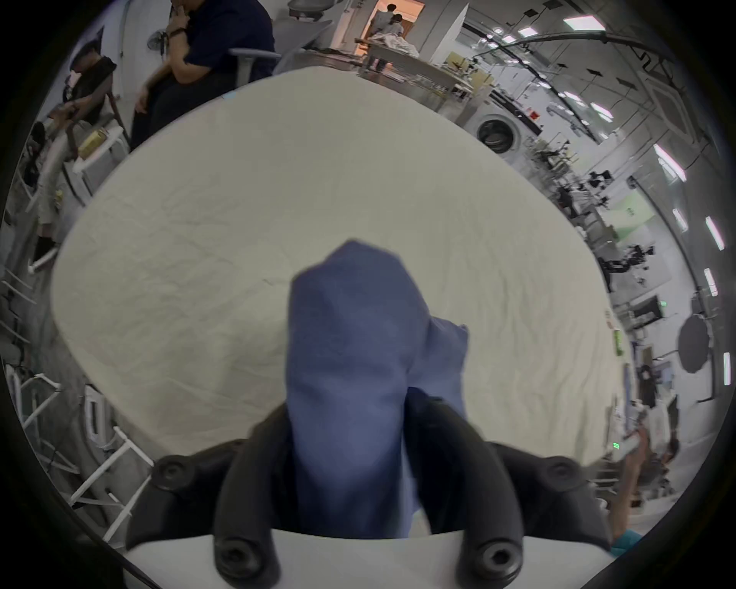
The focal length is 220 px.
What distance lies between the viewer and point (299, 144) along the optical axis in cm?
30.2

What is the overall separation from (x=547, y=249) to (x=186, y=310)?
31.94 inches

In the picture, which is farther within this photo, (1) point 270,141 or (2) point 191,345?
(1) point 270,141

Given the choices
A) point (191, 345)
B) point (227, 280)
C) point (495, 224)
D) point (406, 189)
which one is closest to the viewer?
point (191, 345)

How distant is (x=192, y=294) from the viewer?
0.572 ft

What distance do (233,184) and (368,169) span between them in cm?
21.7

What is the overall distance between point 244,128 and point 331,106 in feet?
0.795

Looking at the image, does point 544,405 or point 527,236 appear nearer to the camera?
point 544,405

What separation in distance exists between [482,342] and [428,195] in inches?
10.53

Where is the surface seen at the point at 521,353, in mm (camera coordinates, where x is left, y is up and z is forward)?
(-261, -99, 303)

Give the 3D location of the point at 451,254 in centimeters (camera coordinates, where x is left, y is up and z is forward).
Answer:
(-12.8, 6.4, 31.8)

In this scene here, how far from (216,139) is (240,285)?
29.6cm

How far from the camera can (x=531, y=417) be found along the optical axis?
0.884 ft

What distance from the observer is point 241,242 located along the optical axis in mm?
211

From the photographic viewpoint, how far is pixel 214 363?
163 mm

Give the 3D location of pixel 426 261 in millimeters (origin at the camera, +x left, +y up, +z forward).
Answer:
(-81, 47, 293)

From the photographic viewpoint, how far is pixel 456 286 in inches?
11.66

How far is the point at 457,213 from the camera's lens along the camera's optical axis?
37.0cm

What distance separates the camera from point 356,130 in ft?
1.237

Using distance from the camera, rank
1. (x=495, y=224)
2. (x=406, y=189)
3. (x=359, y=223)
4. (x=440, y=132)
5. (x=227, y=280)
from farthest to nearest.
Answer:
(x=440, y=132)
(x=495, y=224)
(x=406, y=189)
(x=359, y=223)
(x=227, y=280)

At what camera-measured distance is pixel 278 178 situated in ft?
0.852

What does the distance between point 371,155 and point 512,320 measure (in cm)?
39.0

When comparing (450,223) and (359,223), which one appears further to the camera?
(450,223)
